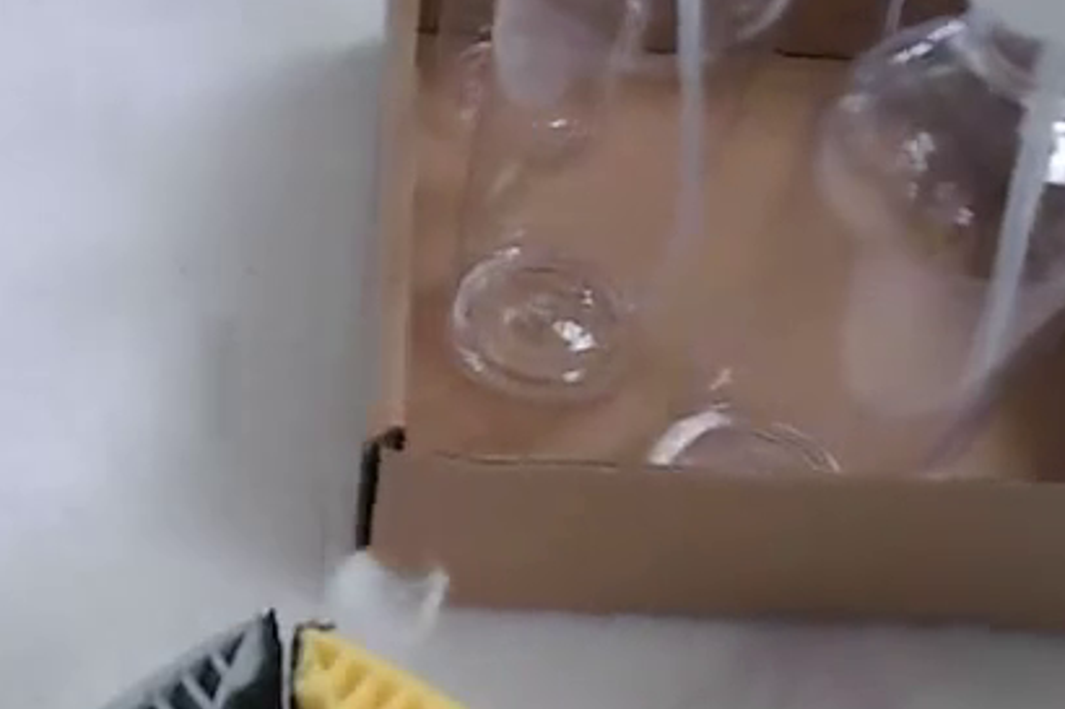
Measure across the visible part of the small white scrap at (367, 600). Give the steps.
Physical span ≈ 2.5 cm
Opposite edges: (325, 590), (438, 618)
Apparent span = √((438 − 325)² + (618 − 590)²) = 116 px
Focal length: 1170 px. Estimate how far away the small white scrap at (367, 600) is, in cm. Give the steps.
Distance = focal length × physical span / apparent span = 1170 × 2.5 / 116 = 25.2 cm
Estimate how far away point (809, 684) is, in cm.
24.9
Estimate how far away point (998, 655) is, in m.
0.252
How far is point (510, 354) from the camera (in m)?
0.299
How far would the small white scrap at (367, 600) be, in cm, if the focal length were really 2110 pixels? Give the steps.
Distance = focal length × physical span / apparent span = 2110 × 2.5 / 116 = 45.5 cm
